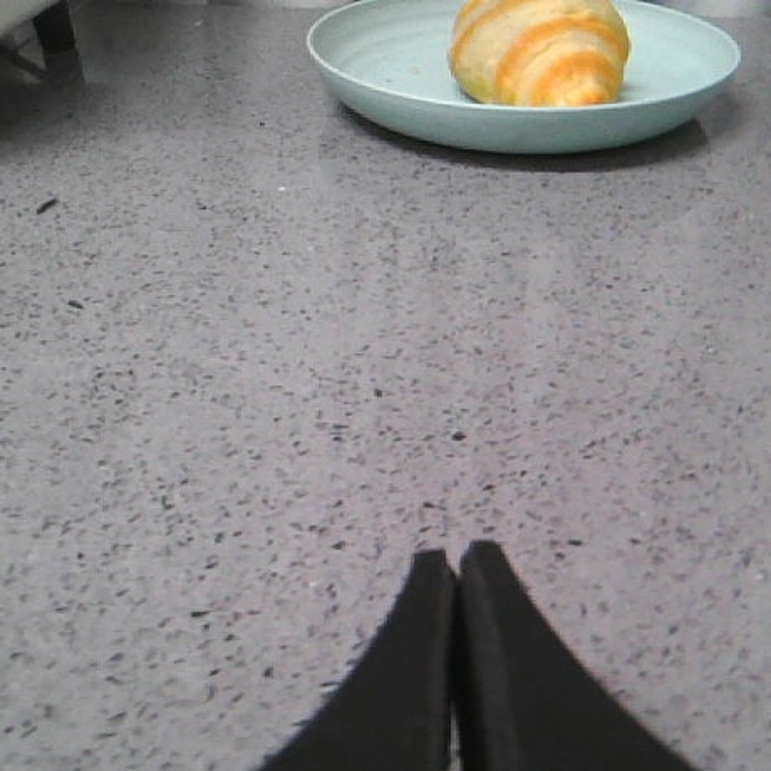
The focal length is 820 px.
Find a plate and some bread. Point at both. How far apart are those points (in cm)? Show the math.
Plate: at (388, 57), depth ≈ 44.2 cm
Bread: at (540, 47), depth ≈ 35.0 cm
Offset in the image plane ≈ 8.0 cm
Depth offset = 44.2 - 35.0 = 9.2 cm
Straight-line distance = sqrt(offset in the image plane^2 + depth offset^2) = sqrt(8.0^2 + 9.2^2) = 12.2 cm
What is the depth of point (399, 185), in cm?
32.5
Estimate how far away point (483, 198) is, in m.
0.32
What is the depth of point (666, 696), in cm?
15.1
